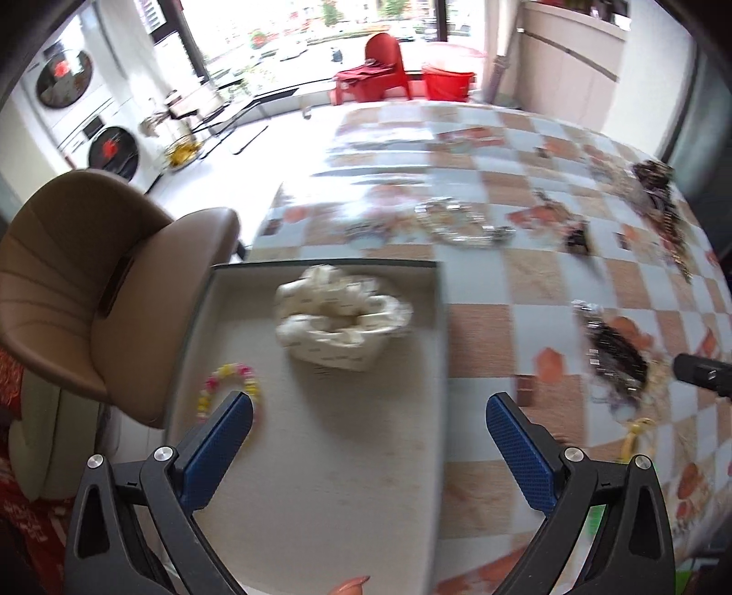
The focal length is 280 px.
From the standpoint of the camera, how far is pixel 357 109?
1.331 ft

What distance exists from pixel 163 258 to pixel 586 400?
0.732 meters

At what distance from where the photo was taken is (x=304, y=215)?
302mm

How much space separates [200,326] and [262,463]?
0.429 feet

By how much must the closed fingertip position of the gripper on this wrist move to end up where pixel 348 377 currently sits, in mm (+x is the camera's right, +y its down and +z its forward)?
(-16, 13, 78)

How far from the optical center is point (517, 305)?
0.223 meters

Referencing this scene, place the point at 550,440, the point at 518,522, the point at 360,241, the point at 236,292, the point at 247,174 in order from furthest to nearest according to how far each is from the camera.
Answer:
the point at 247,174 → the point at 360,241 → the point at 236,292 → the point at 518,522 → the point at 550,440

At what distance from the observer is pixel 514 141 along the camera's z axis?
1.072 ft

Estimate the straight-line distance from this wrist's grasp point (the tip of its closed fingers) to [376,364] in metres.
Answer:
0.080

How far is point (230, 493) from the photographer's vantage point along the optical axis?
0.173 meters

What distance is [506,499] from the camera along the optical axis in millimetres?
156

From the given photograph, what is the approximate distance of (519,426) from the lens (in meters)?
0.081

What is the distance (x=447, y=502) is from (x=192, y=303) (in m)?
0.481

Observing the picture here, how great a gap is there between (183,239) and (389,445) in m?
0.592

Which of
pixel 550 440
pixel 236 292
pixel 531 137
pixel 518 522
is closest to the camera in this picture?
pixel 550 440

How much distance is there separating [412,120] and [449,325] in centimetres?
34.8

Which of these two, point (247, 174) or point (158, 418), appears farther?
point (247, 174)

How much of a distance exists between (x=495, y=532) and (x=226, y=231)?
0.626 metres

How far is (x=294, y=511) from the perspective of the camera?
16.5 cm

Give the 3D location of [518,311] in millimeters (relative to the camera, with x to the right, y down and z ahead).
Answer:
(129, -2, 220)

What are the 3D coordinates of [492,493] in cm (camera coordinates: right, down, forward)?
(8.9, 13.0, 16.0)

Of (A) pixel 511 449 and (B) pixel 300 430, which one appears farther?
(B) pixel 300 430

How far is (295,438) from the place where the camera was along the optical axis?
0.627ft

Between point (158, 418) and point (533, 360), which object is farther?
point (158, 418)

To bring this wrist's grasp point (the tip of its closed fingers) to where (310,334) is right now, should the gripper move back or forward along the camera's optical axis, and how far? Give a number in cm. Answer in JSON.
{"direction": "forward", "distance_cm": 5.0}

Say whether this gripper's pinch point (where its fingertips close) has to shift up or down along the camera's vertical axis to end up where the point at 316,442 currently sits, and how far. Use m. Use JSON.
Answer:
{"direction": "down", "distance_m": 0.060}

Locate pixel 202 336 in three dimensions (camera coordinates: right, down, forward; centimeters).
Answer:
(-15.1, 2.1, 22.3)
